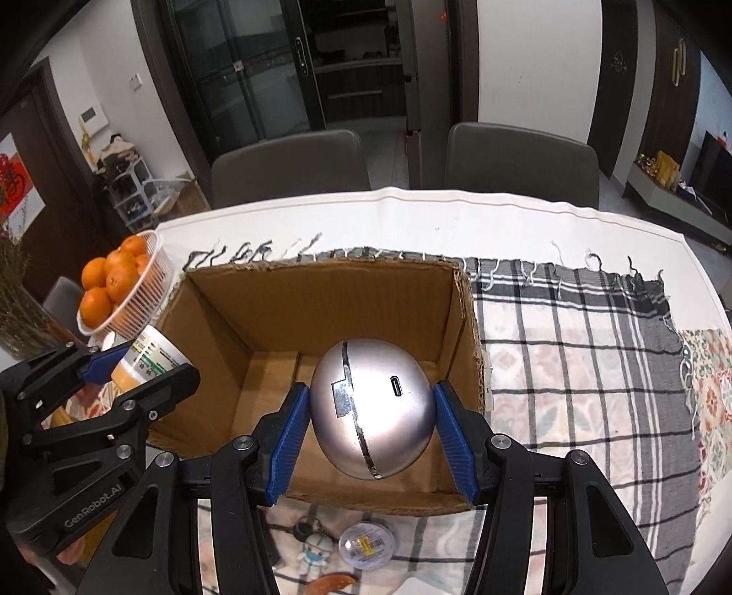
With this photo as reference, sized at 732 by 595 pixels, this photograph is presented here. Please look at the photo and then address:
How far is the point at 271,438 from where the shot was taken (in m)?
0.079

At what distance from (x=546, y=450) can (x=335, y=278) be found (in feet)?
0.865

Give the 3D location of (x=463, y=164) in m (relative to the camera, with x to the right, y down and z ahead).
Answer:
(0.186, -0.300, 0.484)

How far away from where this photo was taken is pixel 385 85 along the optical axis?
225.1 centimetres

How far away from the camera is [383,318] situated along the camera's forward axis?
0.233 meters

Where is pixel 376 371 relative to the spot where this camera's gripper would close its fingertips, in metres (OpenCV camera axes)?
(0.001, -0.015, -0.022)

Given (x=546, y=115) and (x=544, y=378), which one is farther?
(x=546, y=115)

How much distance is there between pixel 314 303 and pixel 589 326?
0.342 meters

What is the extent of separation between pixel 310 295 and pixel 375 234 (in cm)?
24.3

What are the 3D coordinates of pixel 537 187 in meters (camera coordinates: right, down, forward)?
(0.350, -0.268, 0.470)

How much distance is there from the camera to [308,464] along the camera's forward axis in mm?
247

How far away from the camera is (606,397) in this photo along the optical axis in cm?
23.6

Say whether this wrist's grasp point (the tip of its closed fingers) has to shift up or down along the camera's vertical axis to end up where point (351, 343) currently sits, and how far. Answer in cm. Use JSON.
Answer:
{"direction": "up", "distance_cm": 2.5}

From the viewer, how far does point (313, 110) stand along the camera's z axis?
1.093 meters

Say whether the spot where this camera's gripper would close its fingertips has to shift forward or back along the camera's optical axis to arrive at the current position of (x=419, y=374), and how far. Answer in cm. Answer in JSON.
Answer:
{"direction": "back", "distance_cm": 1.8}

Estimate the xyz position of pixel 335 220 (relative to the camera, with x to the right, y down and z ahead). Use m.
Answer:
(-0.060, -0.162, 0.461)

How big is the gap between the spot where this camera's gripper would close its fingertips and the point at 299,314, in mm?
136

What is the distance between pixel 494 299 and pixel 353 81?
3139 millimetres

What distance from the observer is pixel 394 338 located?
0.257 metres

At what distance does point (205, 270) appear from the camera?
0.681 ft

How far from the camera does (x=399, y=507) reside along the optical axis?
0.109 meters

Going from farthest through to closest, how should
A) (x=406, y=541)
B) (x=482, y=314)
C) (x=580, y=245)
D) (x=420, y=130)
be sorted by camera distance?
1. (x=420, y=130)
2. (x=580, y=245)
3. (x=482, y=314)
4. (x=406, y=541)

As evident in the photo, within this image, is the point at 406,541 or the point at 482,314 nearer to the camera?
the point at 406,541

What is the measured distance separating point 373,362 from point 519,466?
6.7cm

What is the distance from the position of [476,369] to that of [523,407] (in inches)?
6.82

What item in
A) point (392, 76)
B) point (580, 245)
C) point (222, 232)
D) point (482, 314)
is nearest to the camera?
point (482, 314)

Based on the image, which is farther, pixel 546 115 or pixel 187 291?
pixel 546 115
